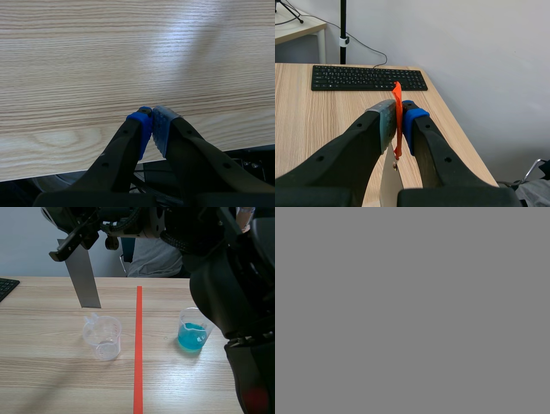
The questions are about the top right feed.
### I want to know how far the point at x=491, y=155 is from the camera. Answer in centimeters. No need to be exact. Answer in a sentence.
The point at x=491, y=155 has a depth from the camera of 94cm.

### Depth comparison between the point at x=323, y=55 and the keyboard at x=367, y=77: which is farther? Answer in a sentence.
Measured from the camera, the farther of the point at x=323, y=55 and the keyboard at x=367, y=77 is the point at x=323, y=55.

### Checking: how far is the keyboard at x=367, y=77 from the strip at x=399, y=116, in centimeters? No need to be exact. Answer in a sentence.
Going straight from the keyboard at x=367, y=77 to the strip at x=399, y=116 covers 52cm.

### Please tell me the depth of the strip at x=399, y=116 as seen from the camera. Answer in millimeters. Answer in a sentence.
The range from the camera to the strip at x=399, y=116 is 120mm.

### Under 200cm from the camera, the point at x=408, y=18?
Yes.

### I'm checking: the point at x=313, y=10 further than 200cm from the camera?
No.

